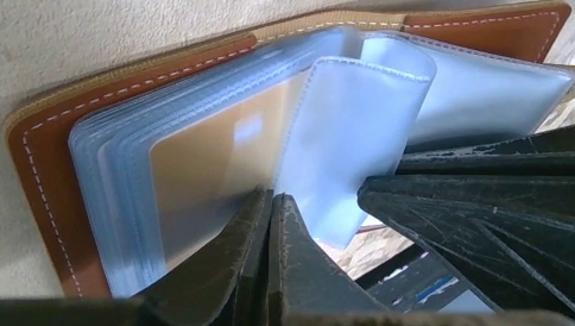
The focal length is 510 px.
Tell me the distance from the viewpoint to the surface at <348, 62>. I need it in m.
I'd estimate 0.135 metres.
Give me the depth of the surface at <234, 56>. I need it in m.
About 0.119 metres from the camera.
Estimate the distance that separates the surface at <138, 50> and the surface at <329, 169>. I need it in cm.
I get 7.5 centimetres.
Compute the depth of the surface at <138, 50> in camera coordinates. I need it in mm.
That's 107 millimetres.
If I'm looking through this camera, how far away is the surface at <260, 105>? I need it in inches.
Its depth is about 5.1 inches.
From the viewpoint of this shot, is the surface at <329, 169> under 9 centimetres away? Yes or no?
No
